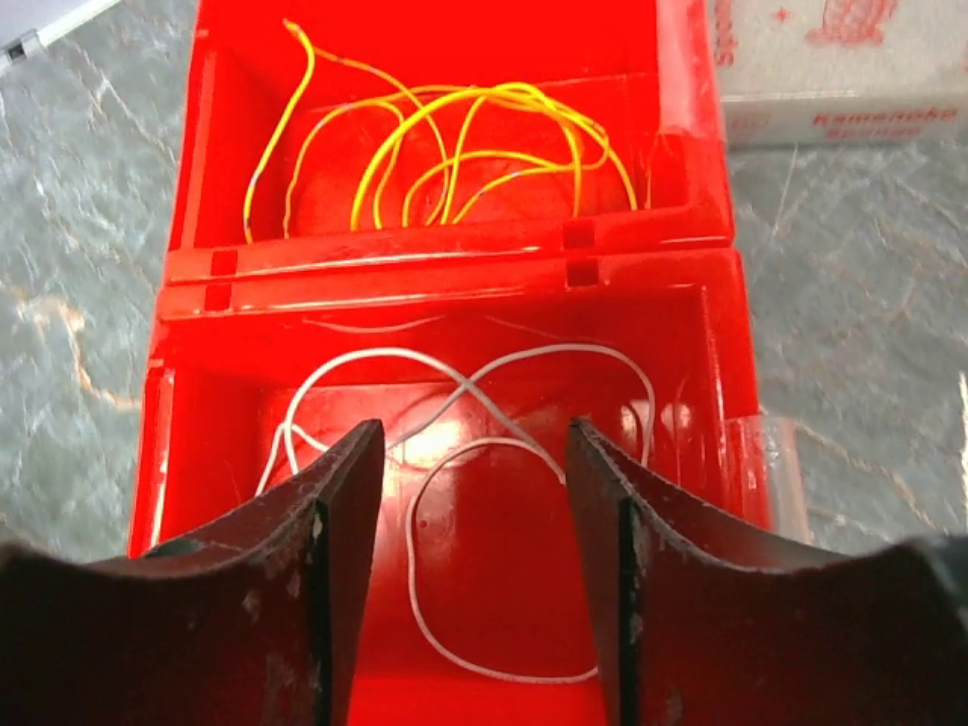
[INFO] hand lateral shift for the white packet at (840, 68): 12.1 cm right
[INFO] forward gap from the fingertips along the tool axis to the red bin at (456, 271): 3.7 cm
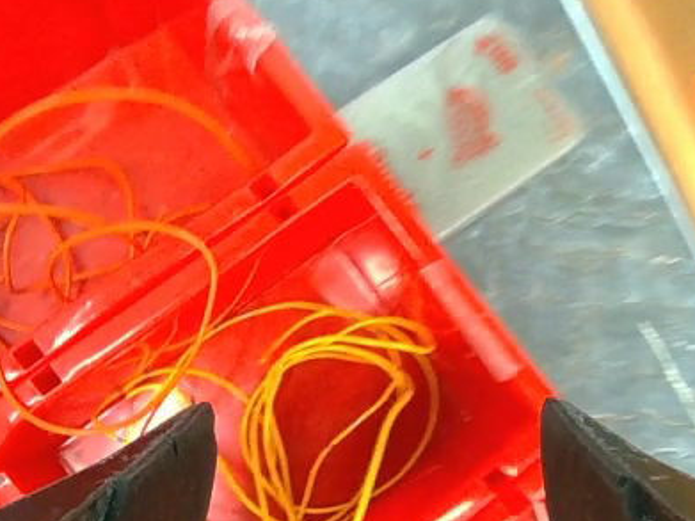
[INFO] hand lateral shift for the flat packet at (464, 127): 3.7 cm right
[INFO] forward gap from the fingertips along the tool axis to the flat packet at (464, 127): 17.5 cm
